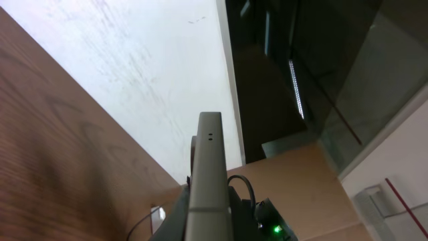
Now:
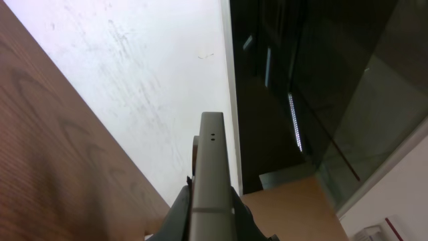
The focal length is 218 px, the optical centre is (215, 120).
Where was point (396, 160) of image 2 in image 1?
[399, 122]
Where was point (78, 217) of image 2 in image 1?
[79, 194]
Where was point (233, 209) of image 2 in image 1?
on the gripper
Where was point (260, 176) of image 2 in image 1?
[262, 145]
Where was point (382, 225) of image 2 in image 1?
[382, 185]
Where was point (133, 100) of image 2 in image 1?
[124, 74]
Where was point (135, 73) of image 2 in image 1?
[122, 43]
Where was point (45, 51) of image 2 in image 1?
[19, 23]
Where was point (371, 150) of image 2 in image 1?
[374, 114]
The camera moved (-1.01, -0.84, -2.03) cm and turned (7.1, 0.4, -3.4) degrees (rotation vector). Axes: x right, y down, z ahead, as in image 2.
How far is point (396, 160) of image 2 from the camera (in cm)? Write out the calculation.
In image 1: (399, 122)
Lens distortion: small
Corrected for the turn = (399, 122) rotated by (-7.1, -0.4, 3.4) degrees = (397, 160)
Shift in x = 397 - 396 = 1 px, too small to triangulate
Estimated depth ≈ 129.1 cm
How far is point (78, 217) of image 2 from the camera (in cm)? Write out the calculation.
In image 1: (79, 194)
Lens distortion: small
Corrected for the turn = (79, 194) rotated by (-7.1, -0.4, 3.4) degrees = (65, 217)
Shift in x = 65 - 78 = -13 px
Pixels from centre = 65 - 215 = -150 px
Depth = (focal length · move right - pixels from centre · move ahead) / shift = (218 · (-1.01) - (-150) · (-2.03)) / (-13) = (-220.18 - 304.5) / (-13) = -524.68 / (-13) = 40.4 cm
